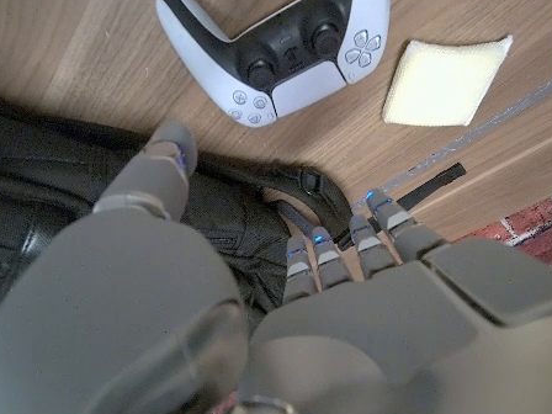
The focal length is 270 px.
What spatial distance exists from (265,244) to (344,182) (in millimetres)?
155

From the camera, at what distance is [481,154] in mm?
362

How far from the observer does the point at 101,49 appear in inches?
9.30

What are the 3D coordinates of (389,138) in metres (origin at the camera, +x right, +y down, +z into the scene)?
(0.141, -0.077, 0.328)

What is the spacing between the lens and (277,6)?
22.1 centimetres

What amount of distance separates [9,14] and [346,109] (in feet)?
0.901

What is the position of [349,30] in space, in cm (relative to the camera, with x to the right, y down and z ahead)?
(5.2, -11.2, 19.0)

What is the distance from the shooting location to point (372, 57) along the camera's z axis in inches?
8.14

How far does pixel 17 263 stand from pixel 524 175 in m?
0.611

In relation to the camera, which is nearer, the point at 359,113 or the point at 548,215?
the point at 359,113

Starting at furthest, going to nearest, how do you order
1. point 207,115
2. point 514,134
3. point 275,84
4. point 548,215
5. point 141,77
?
point 548,215
point 514,134
point 207,115
point 141,77
point 275,84

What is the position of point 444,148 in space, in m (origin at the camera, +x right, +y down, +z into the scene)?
(0.224, -0.071, 0.348)

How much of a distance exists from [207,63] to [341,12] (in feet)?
0.326

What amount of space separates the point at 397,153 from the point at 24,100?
1.261 feet

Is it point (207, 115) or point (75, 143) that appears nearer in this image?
point (75, 143)

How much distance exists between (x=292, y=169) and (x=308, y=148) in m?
0.032

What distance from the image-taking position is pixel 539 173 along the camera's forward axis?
403 mm

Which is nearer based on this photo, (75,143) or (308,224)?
(75,143)

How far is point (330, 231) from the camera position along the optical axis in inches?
14.64

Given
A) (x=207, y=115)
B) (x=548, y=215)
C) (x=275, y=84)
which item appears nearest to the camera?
(x=275, y=84)

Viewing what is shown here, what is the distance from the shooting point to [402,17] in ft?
0.758

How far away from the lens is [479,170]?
1.266ft

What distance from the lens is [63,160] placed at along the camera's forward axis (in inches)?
8.50
